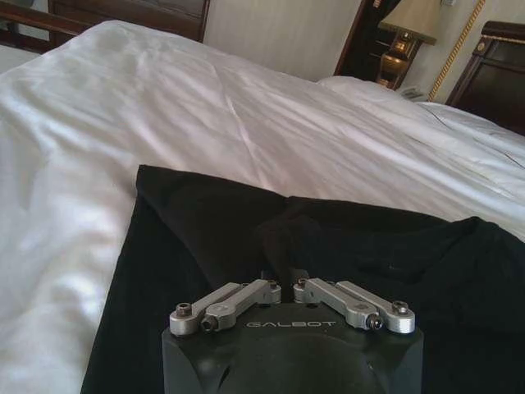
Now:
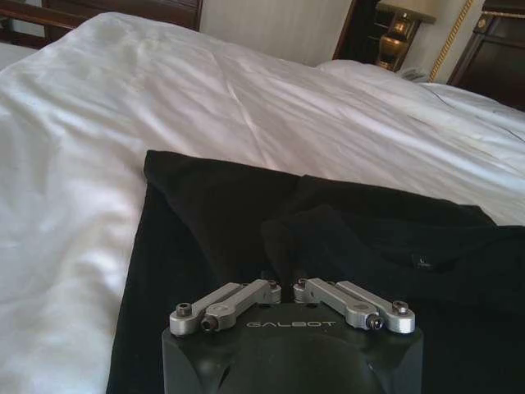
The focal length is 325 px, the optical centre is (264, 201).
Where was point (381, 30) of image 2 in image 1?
[382, 48]
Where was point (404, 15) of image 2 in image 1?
[406, 34]
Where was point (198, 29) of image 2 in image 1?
[201, 40]
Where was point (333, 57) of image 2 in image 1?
[334, 73]
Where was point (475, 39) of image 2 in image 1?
[474, 61]
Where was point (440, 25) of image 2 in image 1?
[440, 46]
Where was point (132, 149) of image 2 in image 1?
[123, 164]
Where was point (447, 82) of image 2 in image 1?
[446, 102]
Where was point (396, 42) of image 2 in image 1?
[397, 60]
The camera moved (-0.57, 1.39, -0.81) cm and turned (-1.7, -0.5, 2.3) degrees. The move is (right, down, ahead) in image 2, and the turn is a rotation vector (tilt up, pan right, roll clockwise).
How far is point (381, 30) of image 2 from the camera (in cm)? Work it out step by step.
Match in image 1: (382, 48)
Lens distortion: small
With the camera's turn undone = (382, 48) rotated by (1.7, 0.5, -2.3) degrees = (380, 31)
Parallax in x = 380 − 381 = -1 px, too small to triangulate
Estimated depth ≈ 348.3 cm
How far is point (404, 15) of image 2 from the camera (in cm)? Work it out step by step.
Match in image 1: (406, 34)
Lens distortion: small
With the camera's turn undone = (406, 34) rotated by (1.7, 0.5, -2.3) degrees = (405, 15)
Parallax in x = 405 − 404 = 1 px, too small to triangulate
Estimated depth ≈ 234.1 cm
